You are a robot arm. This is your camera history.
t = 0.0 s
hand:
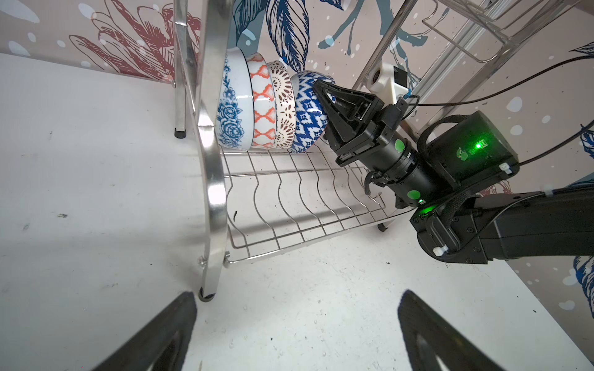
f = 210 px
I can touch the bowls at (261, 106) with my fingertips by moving 1.4 inches left, 2.1 inches up and 7.2 inches forward.
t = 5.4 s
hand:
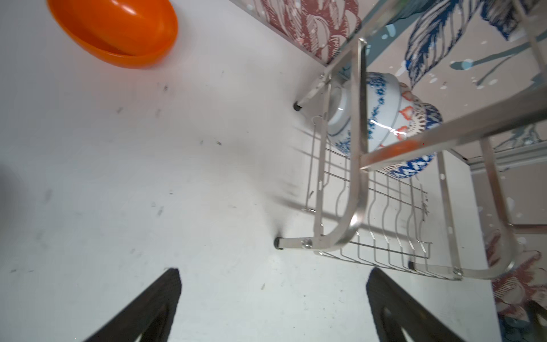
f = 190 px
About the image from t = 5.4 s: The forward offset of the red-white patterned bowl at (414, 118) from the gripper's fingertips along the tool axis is 7.4 inches.
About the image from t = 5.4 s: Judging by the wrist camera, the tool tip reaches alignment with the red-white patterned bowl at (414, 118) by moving up.
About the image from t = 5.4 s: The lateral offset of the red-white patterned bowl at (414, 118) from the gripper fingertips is 7.5 inches right.
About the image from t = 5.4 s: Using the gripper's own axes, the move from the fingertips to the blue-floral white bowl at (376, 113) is 4.9 inches right, 1.5 inches up and 6.5 inches forward.
